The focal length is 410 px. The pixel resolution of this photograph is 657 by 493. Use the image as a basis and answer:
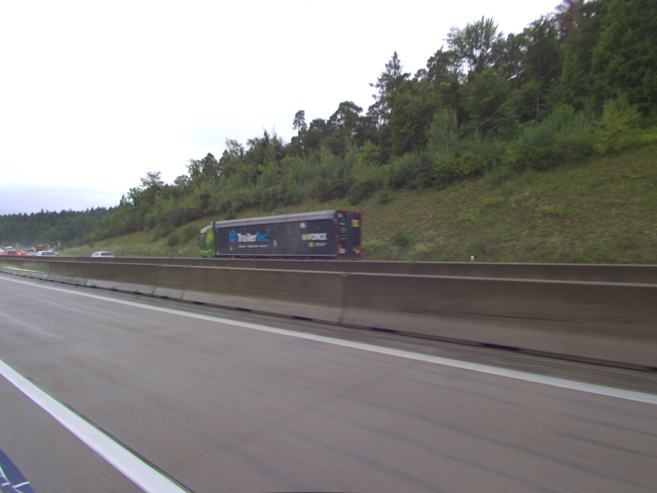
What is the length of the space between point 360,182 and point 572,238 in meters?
23.6

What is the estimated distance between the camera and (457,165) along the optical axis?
3947cm

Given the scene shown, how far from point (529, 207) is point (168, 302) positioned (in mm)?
28138

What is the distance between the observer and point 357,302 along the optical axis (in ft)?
25.8

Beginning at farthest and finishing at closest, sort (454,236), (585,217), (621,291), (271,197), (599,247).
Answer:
(271,197) > (454,236) > (585,217) > (599,247) > (621,291)

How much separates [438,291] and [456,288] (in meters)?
0.32

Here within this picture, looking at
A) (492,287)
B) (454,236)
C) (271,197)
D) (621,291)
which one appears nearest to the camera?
(621,291)

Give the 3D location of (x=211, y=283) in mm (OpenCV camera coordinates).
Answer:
(-3199, 974, 11069)

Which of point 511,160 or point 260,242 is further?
point 511,160

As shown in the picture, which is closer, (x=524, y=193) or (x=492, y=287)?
(x=492, y=287)

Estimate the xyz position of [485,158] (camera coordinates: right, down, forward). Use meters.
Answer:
(14.77, -8.07, 39.09)

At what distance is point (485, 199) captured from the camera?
114ft

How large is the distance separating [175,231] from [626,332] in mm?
73839

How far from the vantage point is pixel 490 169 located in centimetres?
3687

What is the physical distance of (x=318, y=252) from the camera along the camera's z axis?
26960 millimetres

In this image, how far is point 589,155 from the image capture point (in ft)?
113

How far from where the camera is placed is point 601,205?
28.4 metres

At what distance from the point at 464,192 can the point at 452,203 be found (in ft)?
6.18

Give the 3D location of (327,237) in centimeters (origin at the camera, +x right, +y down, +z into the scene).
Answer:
(-13, -56, 2650)

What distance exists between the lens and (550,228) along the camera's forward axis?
93.4ft

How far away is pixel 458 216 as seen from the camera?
3478 cm

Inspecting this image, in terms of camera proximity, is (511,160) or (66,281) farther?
(511,160)

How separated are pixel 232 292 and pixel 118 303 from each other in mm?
3735
